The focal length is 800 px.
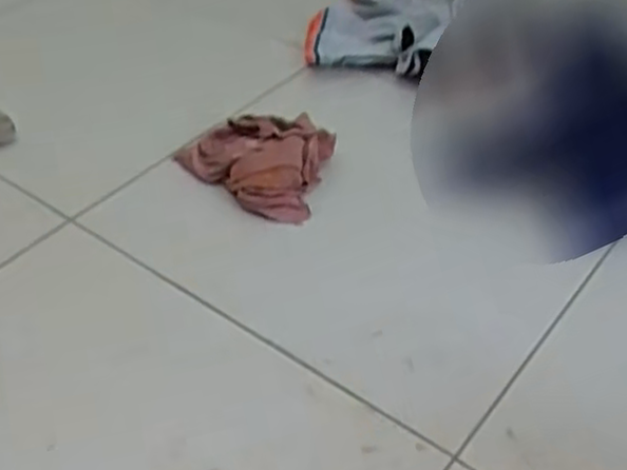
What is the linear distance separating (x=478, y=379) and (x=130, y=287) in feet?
0.953

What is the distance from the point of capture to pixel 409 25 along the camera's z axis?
37.68 inches

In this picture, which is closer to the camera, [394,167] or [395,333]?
[395,333]

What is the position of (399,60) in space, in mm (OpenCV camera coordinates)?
(101, -206, 962)

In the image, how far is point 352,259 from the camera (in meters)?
0.703

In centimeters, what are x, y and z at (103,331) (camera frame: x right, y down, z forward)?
(-16.8, 7.8, 63.1)

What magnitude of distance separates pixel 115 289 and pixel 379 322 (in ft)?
0.722

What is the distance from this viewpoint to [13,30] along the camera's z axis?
129.2 cm

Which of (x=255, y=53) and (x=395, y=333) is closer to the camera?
(x=395, y=333)

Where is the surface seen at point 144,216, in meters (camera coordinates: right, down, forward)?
(-0.165, -0.018, 0.770)

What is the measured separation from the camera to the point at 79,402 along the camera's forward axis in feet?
1.903

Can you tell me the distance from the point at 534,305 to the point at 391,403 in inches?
6.28

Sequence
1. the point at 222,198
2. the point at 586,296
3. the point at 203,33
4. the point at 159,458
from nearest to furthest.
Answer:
the point at 159,458, the point at 586,296, the point at 222,198, the point at 203,33

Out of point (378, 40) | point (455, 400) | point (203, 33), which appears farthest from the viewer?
point (203, 33)

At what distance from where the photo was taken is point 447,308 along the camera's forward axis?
2.169 ft

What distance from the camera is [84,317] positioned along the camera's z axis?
63.5cm

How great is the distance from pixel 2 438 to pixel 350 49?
622mm

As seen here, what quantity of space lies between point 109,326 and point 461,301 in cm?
28.9

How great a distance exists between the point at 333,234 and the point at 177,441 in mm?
256

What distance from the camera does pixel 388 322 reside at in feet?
2.131

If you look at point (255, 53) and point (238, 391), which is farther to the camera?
point (255, 53)

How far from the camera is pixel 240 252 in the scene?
72.8cm

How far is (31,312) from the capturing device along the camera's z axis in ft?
2.096
